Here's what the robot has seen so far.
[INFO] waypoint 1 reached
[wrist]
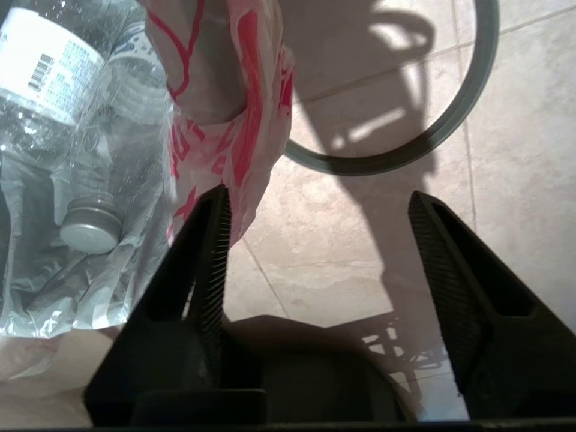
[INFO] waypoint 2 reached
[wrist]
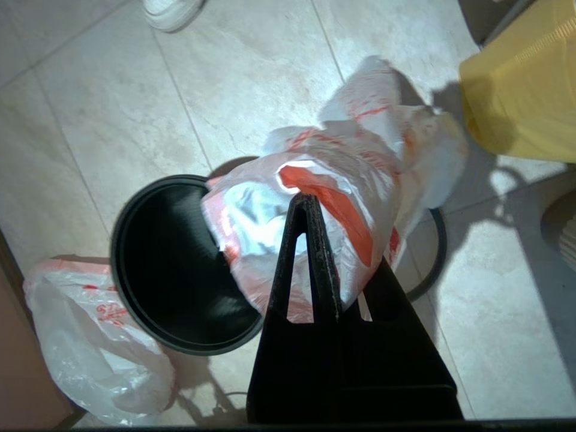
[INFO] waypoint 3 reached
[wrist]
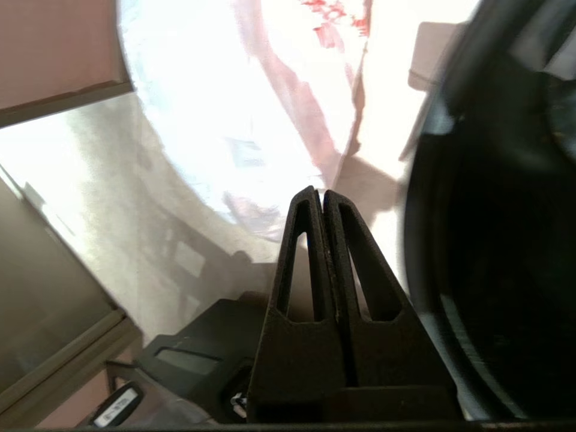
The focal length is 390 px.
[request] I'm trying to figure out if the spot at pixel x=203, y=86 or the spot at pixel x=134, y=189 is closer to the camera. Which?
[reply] The spot at pixel x=203, y=86
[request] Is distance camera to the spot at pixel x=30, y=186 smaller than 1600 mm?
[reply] Yes
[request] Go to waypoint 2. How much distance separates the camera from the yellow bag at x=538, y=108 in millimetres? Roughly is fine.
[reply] ~373 mm
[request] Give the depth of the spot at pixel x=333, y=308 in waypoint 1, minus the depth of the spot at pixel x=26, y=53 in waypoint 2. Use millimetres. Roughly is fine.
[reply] -251 mm
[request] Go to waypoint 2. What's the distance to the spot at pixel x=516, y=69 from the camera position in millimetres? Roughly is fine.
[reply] ~390 mm
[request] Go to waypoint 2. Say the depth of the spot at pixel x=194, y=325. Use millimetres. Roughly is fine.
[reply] ~600 mm
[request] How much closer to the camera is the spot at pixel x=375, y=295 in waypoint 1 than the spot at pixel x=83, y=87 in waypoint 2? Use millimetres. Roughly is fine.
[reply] 245 mm
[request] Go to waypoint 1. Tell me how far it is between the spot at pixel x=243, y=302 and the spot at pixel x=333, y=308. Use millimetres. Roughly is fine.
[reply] ~143 mm
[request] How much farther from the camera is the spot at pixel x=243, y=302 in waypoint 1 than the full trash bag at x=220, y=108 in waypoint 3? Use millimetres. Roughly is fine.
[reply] 269 mm
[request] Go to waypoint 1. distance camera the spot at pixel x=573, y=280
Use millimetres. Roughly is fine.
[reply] ~584 mm
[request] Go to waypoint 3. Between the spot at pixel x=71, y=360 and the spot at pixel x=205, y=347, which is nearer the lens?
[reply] The spot at pixel x=205, y=347
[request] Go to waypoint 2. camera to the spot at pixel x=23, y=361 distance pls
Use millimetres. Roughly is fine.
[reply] ~924 mm
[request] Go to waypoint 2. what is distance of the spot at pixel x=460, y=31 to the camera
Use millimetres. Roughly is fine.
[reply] ~629 mm
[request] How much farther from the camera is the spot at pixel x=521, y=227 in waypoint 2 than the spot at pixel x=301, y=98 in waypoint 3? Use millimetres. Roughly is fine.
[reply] 314 mm
